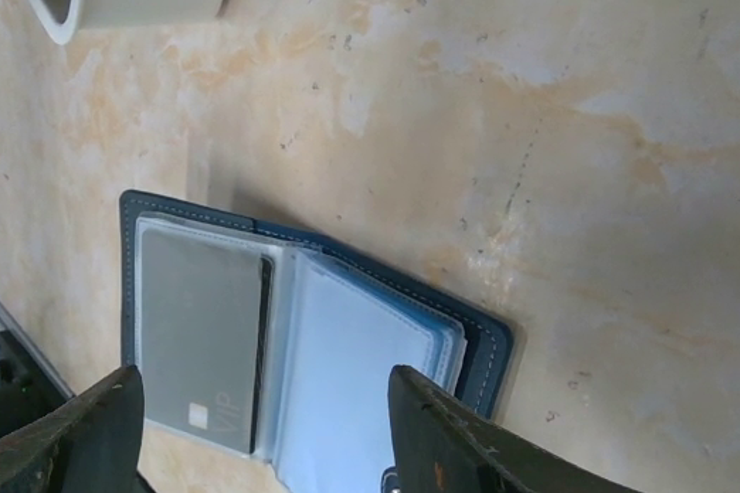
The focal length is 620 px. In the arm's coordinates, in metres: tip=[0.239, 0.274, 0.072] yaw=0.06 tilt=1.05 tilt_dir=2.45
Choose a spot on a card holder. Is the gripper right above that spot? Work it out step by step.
Card holder: at (275, 323)
Spot straight below the gripper: (396, 340)
Offset right in the picture ≈ -0.056 m
Offset up in the picture ≈ -0.008 m (measured in the arm's xy plane; from this camera angle, the point appears above the landing spot)
Picture right, in the arm's axes = (cos(yaw), sin(yaw)) = (cos(0.06), sin(0.06)) = (0.998, 0.060)
Picture up, in the arm's axes = (-sin(yaw), cos(yaw)) = (-0.060, 0.998)
Move = offset right × picture right + offset up × picture up = -0.056 × (0.998, 0.060) + (-0.008) × (-0.060, 0.998) = (-0.055, -0.011) m
New position = tip + move = (0.239, 0.274) + (-0.055, -0.011) = (0.184, 0.263) m
Length of the move = √((-0.055)² + (-0.011)²) = 0.056 m
Lined up (within 0.02 m)? 0.056 ≥ 0.02, so no
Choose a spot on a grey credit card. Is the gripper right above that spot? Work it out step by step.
Grey credit card: at (200, 278)
Spot straight below the gripper: (396, 340)
Offset right in the picture ≈ -0.082 m
Offset up in the picture ≈ 0.006 m
Picture right, in the arm's axes = (cos(yaw), sin(yaw)) = (cos(0.06), sin(0.06)) = (0.998, 0.060)
Picture up, in the arm's axes = (-sin(yaw), cos(yaw)) = (-0.060, 0.998)
Move = offset right × picture right + offset up × picture up = -0.082 × (0.998, 0.060) + 0.006 × (-0.060, 0.998) = (-0.082, 0.001) m
New position = tip + move = (0.239, 0.274) + (-0.082, 0.001) = (0.157, 0.275) m
Length of the move = √((-0.082)² + 0.001²) = 0.082 m
Lined up (within 0.02 m)? 0.082 ≥ 0.02, so no
